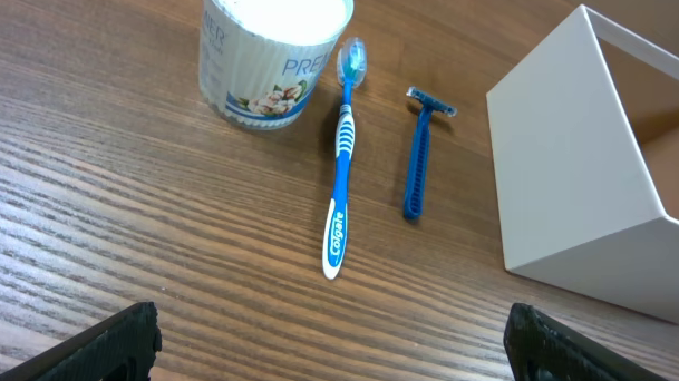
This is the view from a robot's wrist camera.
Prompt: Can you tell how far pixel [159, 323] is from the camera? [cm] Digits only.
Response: 16.7

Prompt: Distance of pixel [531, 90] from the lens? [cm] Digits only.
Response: 29.5

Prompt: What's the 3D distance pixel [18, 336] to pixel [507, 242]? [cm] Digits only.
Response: 28.6

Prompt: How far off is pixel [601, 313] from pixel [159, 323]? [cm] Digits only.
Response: 31.1

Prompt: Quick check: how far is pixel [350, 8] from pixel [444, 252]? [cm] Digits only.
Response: 16.5

